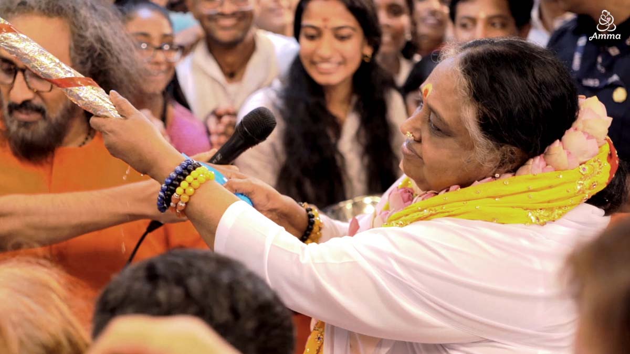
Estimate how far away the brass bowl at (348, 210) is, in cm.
321.5
